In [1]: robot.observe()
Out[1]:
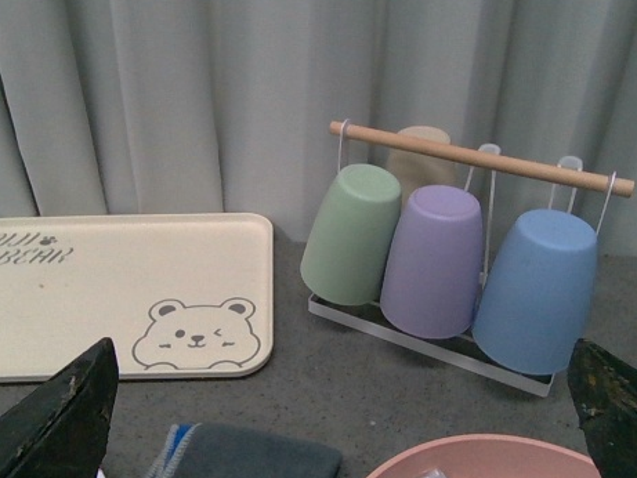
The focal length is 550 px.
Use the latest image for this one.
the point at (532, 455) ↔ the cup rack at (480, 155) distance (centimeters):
25.7
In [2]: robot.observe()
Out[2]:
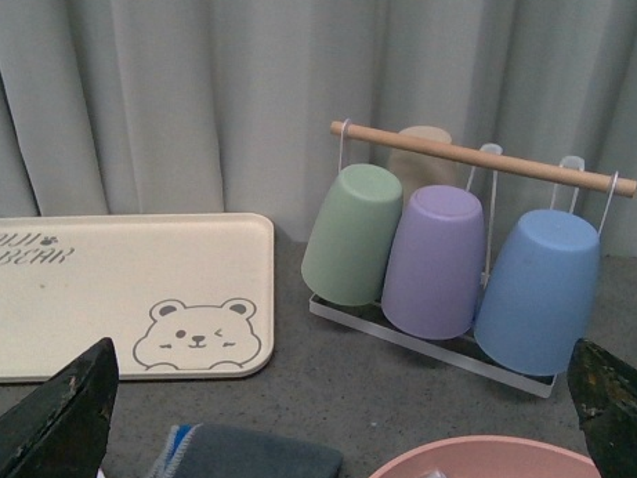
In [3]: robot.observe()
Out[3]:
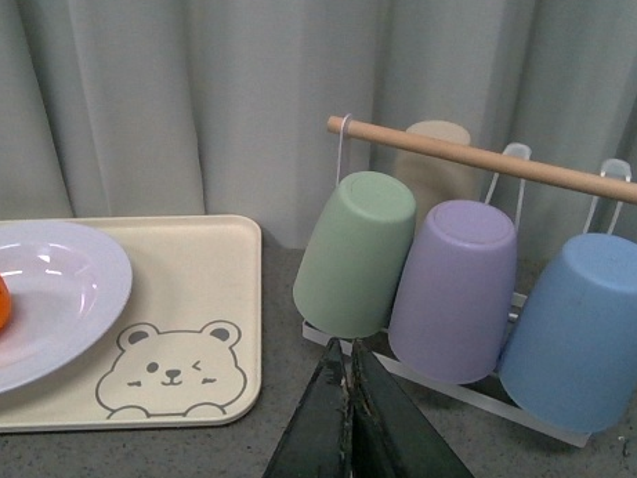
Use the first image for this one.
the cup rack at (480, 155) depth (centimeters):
48.0
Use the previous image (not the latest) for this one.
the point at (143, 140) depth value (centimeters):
60.6
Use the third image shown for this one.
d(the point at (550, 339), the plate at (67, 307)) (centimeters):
39.7
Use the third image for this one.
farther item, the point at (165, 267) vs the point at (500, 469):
point at (165, 267)
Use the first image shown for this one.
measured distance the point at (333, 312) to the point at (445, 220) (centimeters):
17.4
